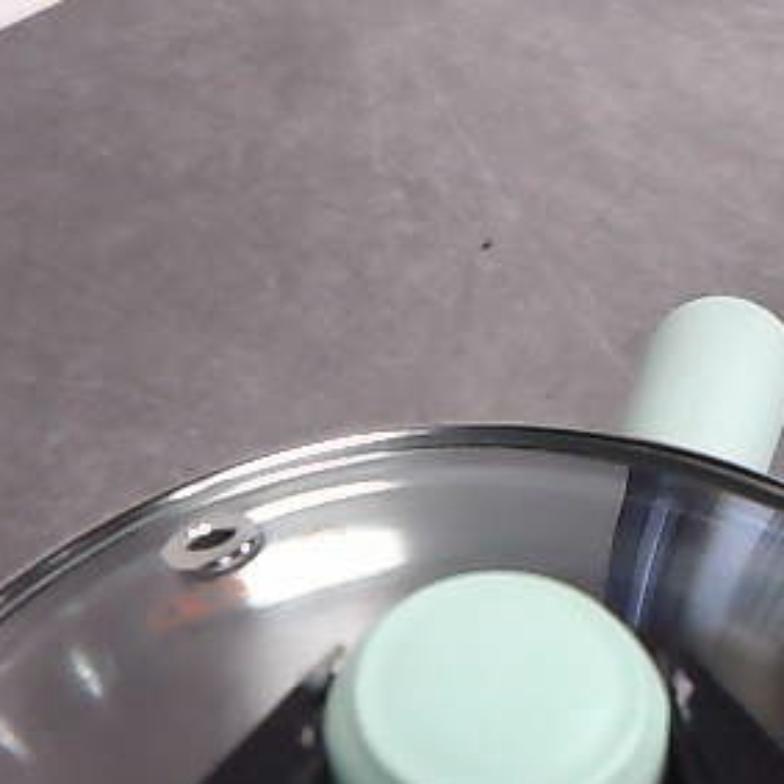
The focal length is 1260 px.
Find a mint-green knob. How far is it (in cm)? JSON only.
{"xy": [494, 716], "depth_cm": 10.8}
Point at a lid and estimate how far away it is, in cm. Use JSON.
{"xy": [56, 724], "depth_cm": 15.7}
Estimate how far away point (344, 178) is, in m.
0.521
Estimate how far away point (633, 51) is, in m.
0.619
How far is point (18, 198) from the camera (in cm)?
50.1
